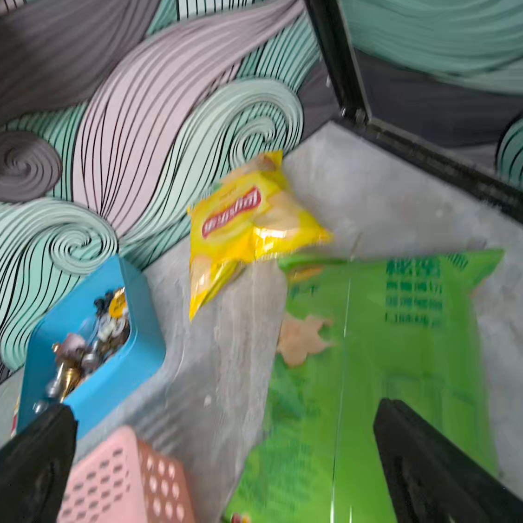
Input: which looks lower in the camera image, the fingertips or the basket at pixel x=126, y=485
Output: The basket at pixel x=126, y=485 is lower in the camera image.
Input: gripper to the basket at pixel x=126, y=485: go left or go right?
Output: Easy: left.
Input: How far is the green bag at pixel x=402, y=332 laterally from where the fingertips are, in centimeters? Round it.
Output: My estimate is 12 cm to the right.
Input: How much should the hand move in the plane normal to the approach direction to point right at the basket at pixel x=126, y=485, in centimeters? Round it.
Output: The in-plane displacement from the gripper axis to the basket at pixel x=126, y=485 amounts to 7 cm to the left and 18 cm down.
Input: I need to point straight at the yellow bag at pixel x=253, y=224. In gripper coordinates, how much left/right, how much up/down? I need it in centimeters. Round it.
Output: It's 3 cm to the right and 4 cm down in the gripper's frame.
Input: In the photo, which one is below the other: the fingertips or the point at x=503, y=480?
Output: In the photo, the point at x=503, y=480 is below the fingertips.
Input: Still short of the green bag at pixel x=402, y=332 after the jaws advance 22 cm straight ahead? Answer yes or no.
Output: no
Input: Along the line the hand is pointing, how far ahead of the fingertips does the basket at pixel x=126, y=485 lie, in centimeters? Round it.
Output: The basket at pixel x=126, y=485 is 8 cm ahead.
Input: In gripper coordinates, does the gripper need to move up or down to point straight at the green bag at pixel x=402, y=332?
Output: In the gripper frame, the vertical direction toward the green bag at pixel x=402, y=332 is down.
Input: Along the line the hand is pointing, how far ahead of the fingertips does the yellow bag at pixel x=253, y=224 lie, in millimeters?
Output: Approx. 241 mm.
